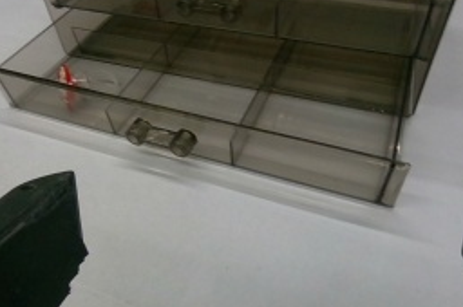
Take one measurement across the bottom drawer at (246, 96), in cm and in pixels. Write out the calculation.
Physical size ~ 22.5 cm
Edges: (26, 46), (398, 132)
Apparent size = sqrt((398 - 26)**2 + (132 - 46)**2) = 382 px
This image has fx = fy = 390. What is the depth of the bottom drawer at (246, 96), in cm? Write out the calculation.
Distance from the camera = focal length * physical size / apparent size = 390 * 22.5 / 382 = 23.0 cm
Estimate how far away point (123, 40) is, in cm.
27.8
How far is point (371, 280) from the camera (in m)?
0.16
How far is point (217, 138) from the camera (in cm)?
18.5
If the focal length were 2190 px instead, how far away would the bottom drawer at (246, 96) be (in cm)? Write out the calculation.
Distance from the camera = focal length * physical size / apparent size = 2190 * 22.5 / 382 = 129.0 cm
